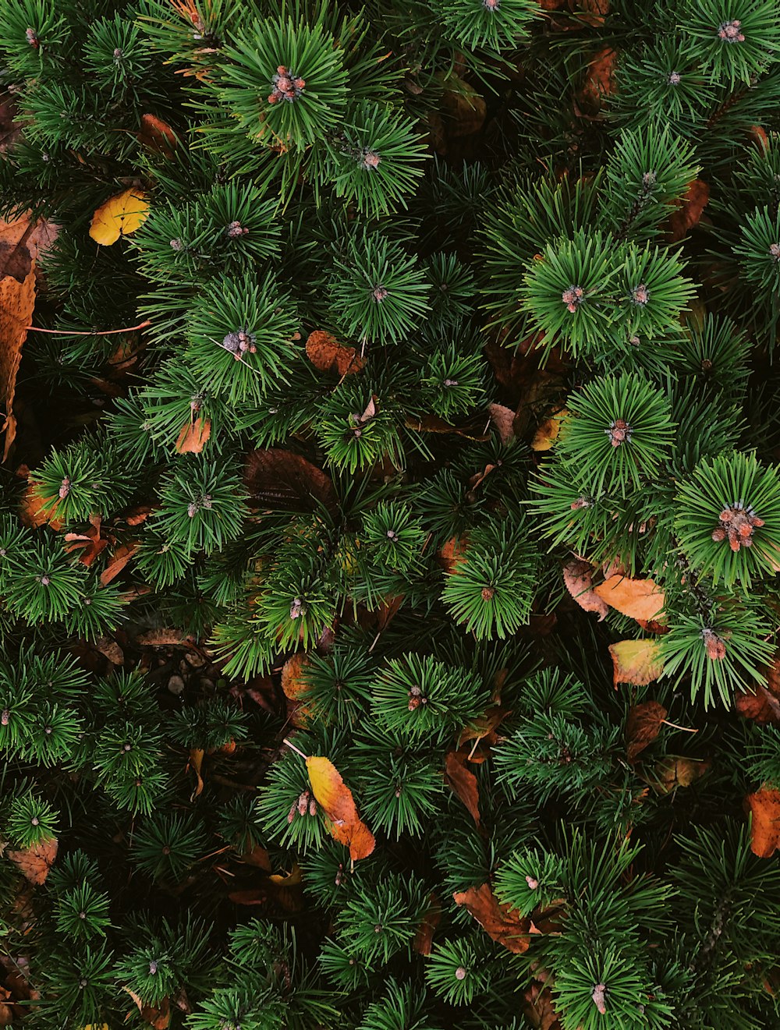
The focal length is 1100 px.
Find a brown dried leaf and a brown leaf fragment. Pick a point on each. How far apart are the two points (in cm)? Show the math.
Brown dried leaf: pixel (286, 481), depth ≈ 63.3 cm
Brown leaf fragment: pixel (462, 783), depth ≈ 64.3 cm
Gap in the image plane ≈ 20.4 cm
Depth gap = 64.3 − 63.3 = 1.0 cm
Distance = √(gap in the image plane² + depth gap²) = √(20.4² + 1.0²) = 20.4 cm
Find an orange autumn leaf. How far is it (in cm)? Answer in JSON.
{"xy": [339, 808], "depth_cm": 63.1}
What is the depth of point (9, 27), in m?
0.562
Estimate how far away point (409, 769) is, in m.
0.631
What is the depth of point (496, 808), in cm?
66.3
